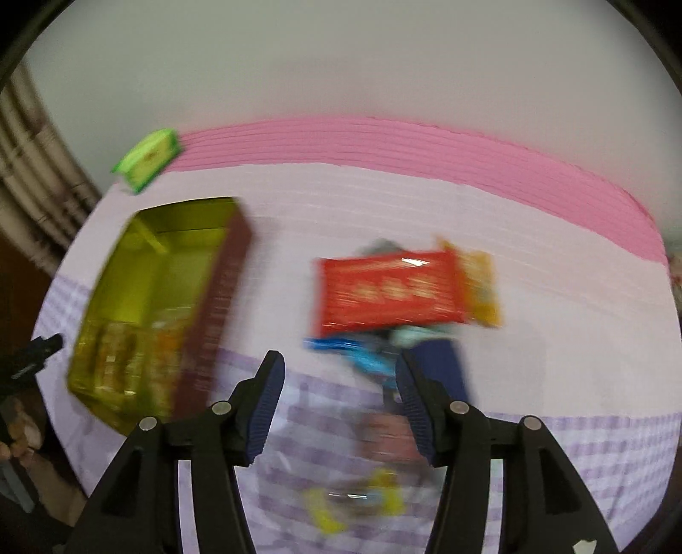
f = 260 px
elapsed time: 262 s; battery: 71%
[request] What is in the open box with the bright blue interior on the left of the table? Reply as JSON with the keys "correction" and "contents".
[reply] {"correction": "The open box's interior is yellow-green, not bright blue.", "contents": "wrapped items"}
[request] Which is farther out, the red pack at (388, 290) or the blurred small wrapped snack at (384, 431)?
[reply] red pack
[request] I'm checking: point (395, 121) further than 20 cm from the camera? Reply YES or NO.
[reply] YES
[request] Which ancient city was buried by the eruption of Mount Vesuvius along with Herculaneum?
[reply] Pompeii
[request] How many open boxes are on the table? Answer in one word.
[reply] One
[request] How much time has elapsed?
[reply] The elapsed time is 262 seconds.
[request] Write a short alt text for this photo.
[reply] Black gripper fingers reach over a table with a pink and purple checked cloth, an open box and a scatter of colourful wrapped items.
[request] How far is point (484, 301) from me, looking through this camera? Give it in centimeters.
[reply] 17.8
[request] the depth at the tray at (141, 273)? Give it in centimeters.
[reply] 25.9
